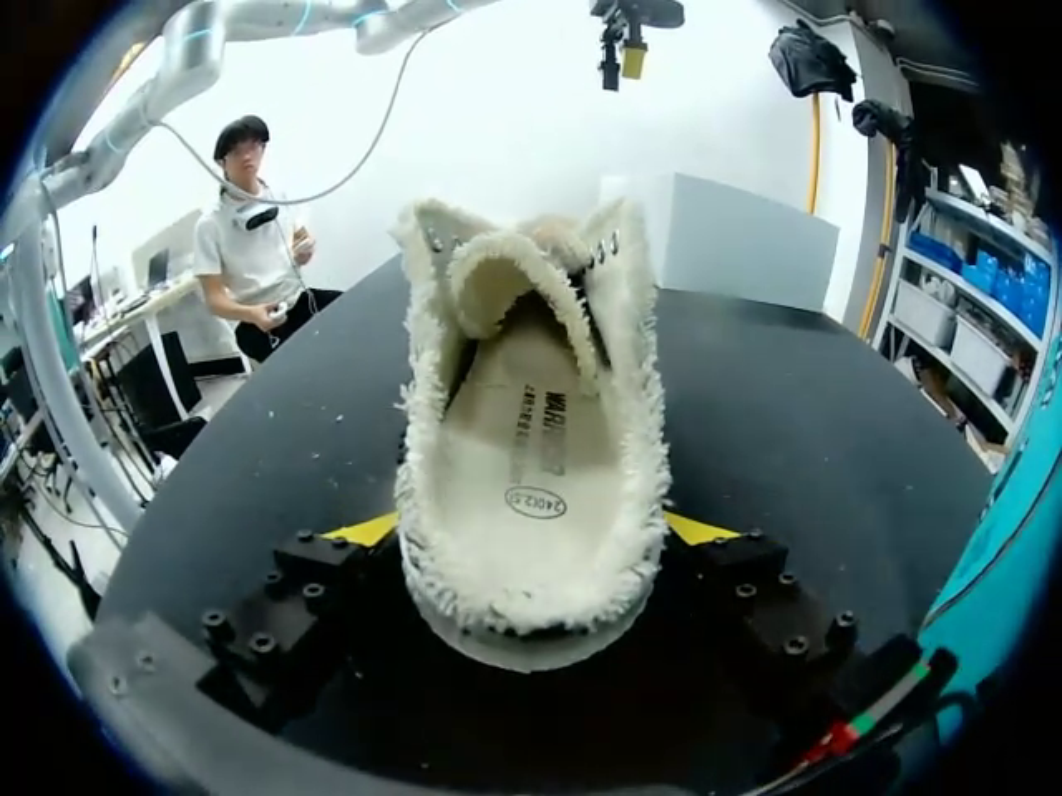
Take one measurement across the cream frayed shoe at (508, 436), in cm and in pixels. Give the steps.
Actual size ≈ 6.5 cm
Edges: (405, 436), (662, 436)
Size in the image = 662 − 405 = 257 px
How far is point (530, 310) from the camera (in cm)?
18.0
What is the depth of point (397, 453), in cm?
14.6
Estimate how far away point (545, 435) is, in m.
0.122
